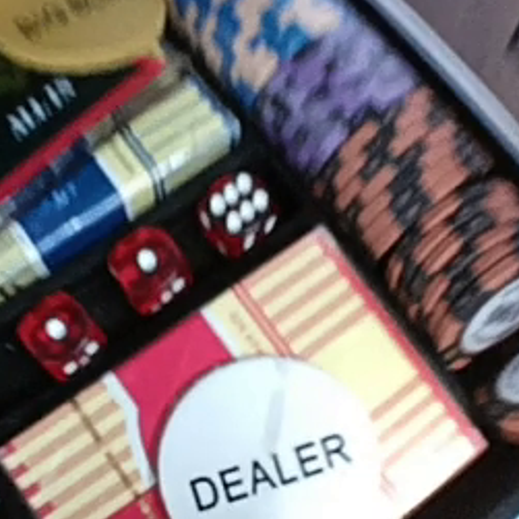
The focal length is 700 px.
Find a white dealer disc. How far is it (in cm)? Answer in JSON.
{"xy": [269, 468], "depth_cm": 14.3}
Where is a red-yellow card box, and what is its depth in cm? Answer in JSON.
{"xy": [85, 466], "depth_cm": 14.4}
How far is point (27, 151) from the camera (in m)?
0.153
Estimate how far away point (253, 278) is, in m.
0.158
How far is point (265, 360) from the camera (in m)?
0.149
